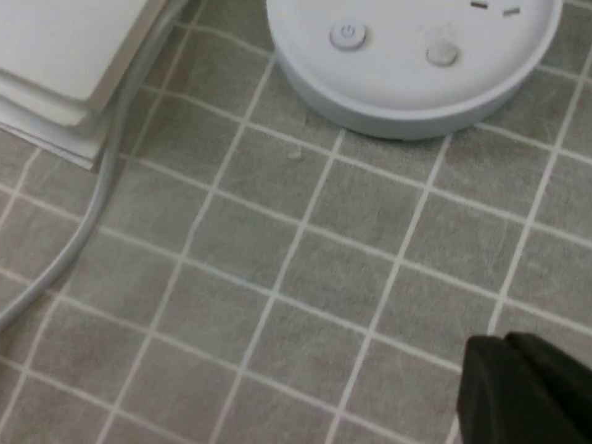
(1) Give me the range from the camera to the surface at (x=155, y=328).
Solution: ~26.2 centimeters
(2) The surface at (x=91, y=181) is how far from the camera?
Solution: ~27.8 centimeters
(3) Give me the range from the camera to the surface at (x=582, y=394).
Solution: ~8.9 centimeters
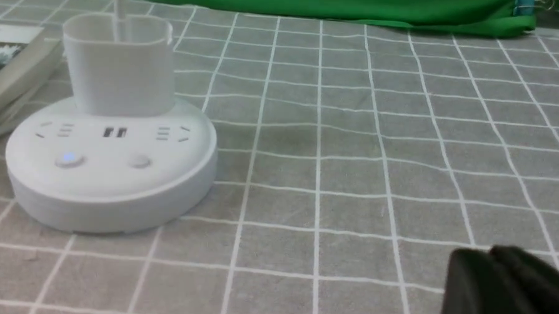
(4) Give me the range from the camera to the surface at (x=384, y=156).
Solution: ~42.4 centimeters
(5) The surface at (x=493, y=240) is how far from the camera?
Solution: ~35.9 centimeters
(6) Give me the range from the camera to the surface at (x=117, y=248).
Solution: ~33.3 centimeters
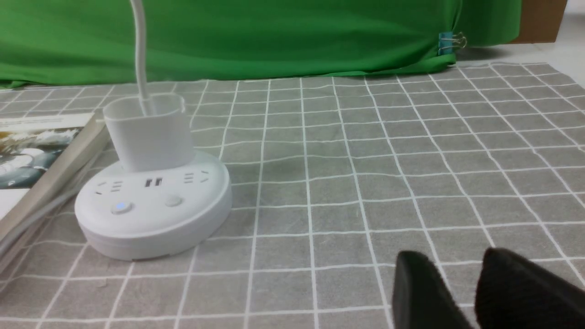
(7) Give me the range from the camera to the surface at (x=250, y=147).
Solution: ~47.1 centimeters
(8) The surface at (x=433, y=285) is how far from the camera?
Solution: ~9.2 centimeters
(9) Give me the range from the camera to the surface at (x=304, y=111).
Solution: ~53.9 centimeters
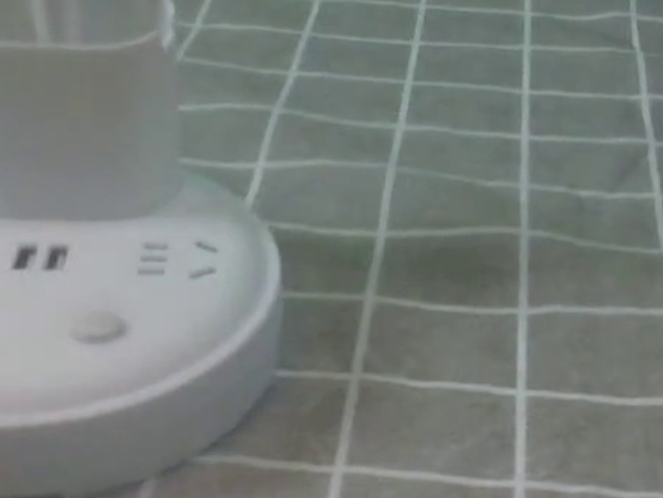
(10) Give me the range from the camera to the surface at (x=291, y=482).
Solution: ~35.4 centimeters
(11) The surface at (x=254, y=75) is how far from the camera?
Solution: ~54.6 centimeters
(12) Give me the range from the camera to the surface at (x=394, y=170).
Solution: ~48.6 centimeters
